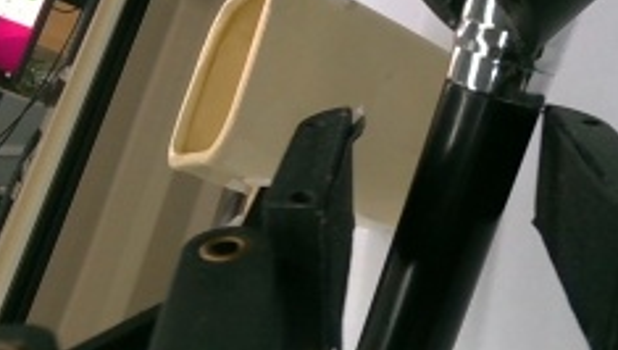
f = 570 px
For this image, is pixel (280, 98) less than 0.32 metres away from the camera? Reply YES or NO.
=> YES
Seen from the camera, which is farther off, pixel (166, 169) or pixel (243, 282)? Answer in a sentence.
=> From the camera's viewpoint, the farther of pixel (166, 169) and pixel (243, 282) is pixel (166, 169).
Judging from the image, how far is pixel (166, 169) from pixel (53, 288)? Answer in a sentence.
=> The distance of pixel (166, 169) from pixel (53, 288) is about 0.34 metres.
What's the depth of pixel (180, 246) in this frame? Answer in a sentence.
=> The image puts pixel (180, 246) at a depth of 1.47 metres.
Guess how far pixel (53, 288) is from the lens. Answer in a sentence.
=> The image puts pixel (53, 288) at a depth of 1.33 metres.
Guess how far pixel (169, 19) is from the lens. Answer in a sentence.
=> Seen from the camera, pixel (169, 19) lies at a depth of 1.41 metres.
